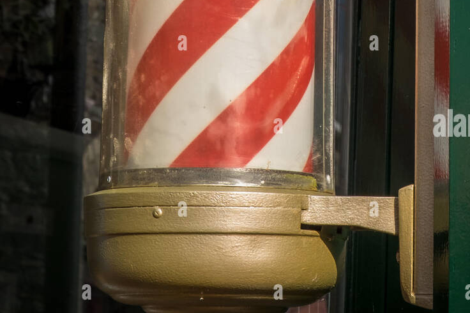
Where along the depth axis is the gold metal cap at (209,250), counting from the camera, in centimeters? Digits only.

131.6

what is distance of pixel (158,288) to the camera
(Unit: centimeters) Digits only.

132.6

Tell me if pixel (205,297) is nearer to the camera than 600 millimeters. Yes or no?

No

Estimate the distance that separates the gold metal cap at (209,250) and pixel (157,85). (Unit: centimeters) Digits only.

14.2

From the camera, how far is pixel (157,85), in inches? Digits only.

54.0

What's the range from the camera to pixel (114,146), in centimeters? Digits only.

140.0

